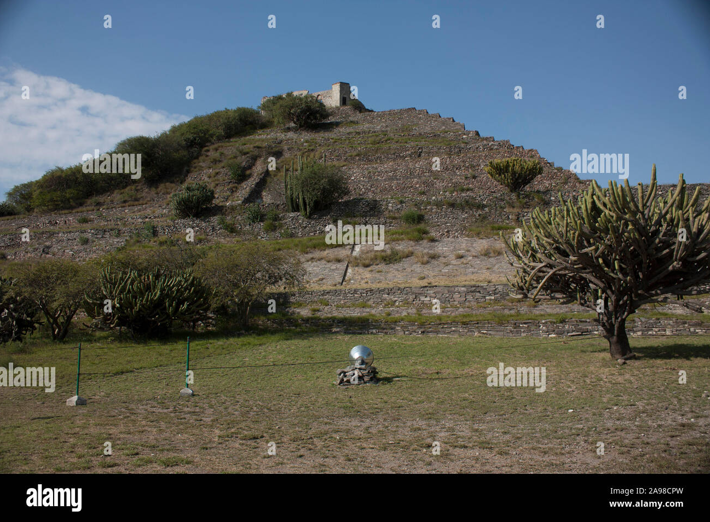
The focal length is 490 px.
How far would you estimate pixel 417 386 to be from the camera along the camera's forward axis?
11251 mm

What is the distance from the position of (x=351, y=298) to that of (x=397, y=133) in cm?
3430

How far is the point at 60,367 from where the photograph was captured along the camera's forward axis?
1357 cm

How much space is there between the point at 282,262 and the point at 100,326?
25.4 ft

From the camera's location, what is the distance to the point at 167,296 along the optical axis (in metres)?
18.3

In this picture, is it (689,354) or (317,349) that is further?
(317,349)

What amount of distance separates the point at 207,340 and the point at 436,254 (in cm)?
1496

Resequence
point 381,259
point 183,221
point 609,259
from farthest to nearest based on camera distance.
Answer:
point 183,221 → point 381,259 → point 609,259

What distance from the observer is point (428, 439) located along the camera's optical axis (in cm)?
734

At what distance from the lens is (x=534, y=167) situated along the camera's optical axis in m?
36.3

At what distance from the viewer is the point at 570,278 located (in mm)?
13097

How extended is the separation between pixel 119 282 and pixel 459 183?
28969mm

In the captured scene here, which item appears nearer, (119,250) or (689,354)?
(689,354)

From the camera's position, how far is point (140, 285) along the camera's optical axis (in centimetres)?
1821

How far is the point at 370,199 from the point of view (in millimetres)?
37782

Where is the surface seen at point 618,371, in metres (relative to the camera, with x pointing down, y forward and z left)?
(2.58, 11.49, -6.12)

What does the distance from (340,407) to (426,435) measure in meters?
2.43

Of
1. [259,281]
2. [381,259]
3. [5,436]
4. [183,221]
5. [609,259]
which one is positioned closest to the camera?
[5,436]

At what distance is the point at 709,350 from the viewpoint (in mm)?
13006

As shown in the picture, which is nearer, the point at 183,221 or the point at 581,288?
the point at 581,288

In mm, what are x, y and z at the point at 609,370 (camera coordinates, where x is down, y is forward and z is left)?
(2595, 11738, -6036)

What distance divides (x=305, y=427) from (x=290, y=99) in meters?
56.8

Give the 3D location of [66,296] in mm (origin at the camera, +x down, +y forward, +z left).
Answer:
(1302, 18212, 10645)
